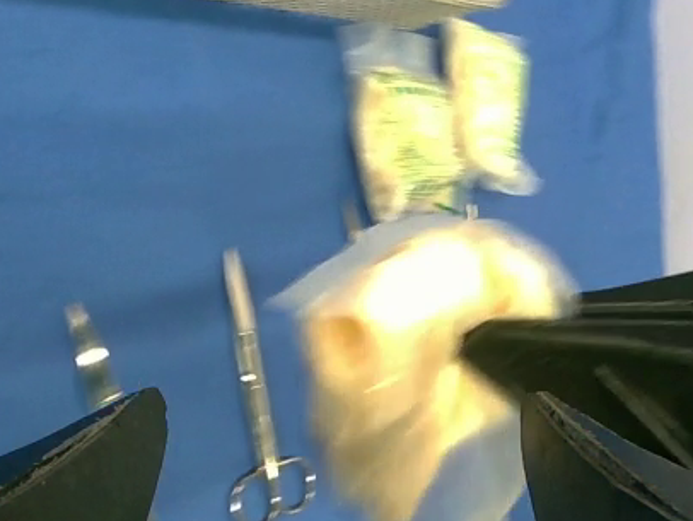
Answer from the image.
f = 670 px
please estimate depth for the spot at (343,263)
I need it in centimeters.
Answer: 15.2 cm
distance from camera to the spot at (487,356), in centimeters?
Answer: 17.1 cm
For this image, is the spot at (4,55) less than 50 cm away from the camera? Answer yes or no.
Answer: yes
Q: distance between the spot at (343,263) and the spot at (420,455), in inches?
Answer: 1.9 in
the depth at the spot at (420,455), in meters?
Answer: 0.155 m
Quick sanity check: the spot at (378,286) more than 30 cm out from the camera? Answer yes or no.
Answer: no
